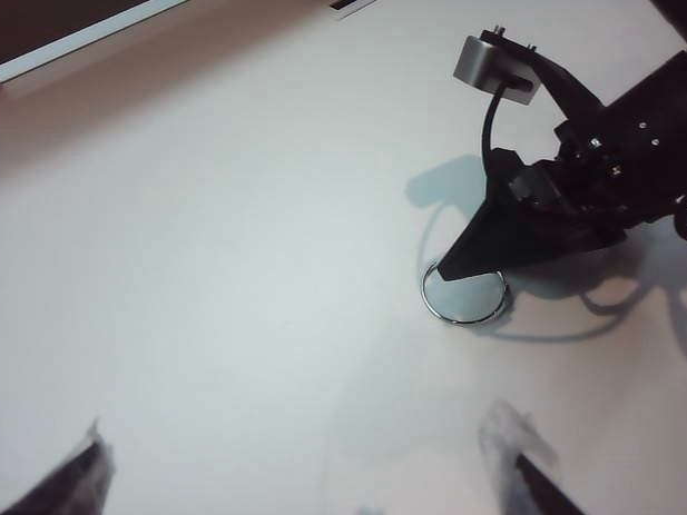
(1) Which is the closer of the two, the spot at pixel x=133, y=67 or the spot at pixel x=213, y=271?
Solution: The nearer one is the spot at pixel x=213, y=271.
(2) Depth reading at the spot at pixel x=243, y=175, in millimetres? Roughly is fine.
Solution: The spot at pixel x=243, y=175 sits about 396 millimetres away.
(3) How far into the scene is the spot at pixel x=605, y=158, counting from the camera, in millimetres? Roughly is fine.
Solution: Close to 235 millimetres.
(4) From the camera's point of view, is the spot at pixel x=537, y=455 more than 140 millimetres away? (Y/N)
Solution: Y
